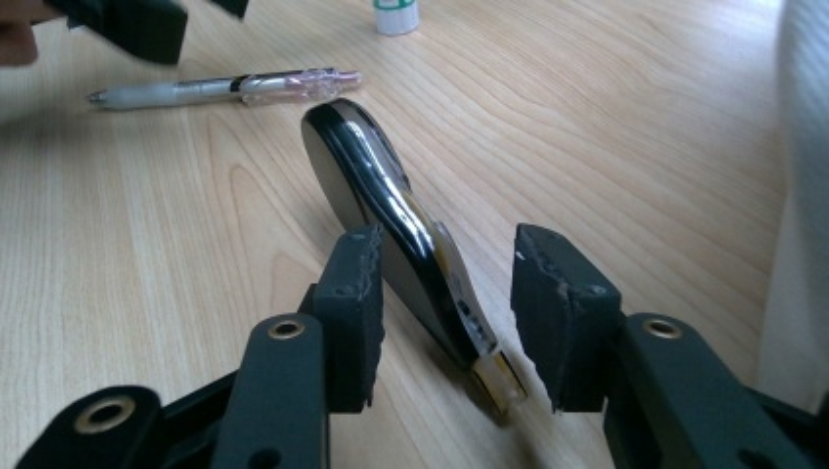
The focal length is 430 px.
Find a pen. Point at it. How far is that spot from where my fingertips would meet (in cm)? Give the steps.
Where the fingertips would meet: at (447, 259), depth ≈ 11.2 cm
Pen: at (315, 83), depth ≈ 20.8 cm
Forward = object depth - fingertip depth = 20.8 - 11.2 = 9.6 cm
Right of the fingertips ≈ -5.7 cm
Down from the fingertips ≈ -8.1 cm
Distance = √(forward² + right² + down²) = √(9.6² + (-5.7)² + (-8.1)²) = 13.8 cm
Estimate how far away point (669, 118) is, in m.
0.175
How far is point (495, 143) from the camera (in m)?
0.176
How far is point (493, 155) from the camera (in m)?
0.171
